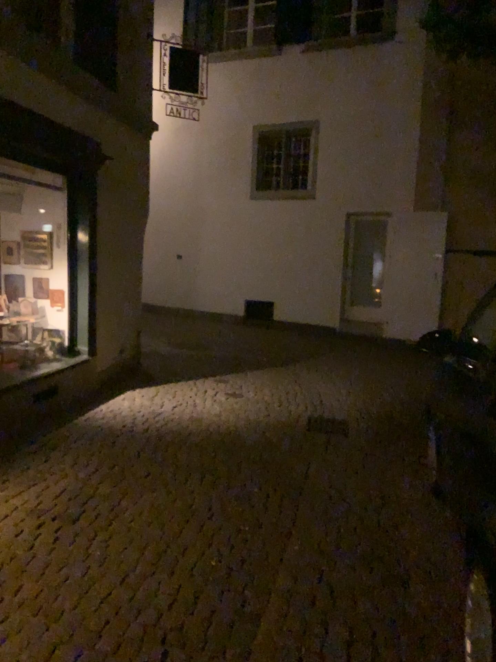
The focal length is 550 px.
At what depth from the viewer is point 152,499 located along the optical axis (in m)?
3.32

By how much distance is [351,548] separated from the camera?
9.52ft

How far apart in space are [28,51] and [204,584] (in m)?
3.92

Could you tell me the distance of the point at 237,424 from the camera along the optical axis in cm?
492

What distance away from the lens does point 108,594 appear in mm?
2400

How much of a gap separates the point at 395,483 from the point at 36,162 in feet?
11.7

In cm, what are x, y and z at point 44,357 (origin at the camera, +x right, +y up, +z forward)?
(-181, -29, 492)

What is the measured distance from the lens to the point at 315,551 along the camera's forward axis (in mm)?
2875

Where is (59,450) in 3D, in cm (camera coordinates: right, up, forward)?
(-134, -90, 395)

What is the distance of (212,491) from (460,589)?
1563 mm

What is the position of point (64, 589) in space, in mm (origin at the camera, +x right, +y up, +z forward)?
(-794, -1156, 2408)

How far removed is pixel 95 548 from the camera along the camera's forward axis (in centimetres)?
274

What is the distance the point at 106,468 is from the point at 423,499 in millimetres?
2082

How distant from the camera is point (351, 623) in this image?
7.57ft

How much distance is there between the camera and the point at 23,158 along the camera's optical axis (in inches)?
163

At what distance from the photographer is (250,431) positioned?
4742 mm

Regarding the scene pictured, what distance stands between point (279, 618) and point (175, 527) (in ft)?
2.86
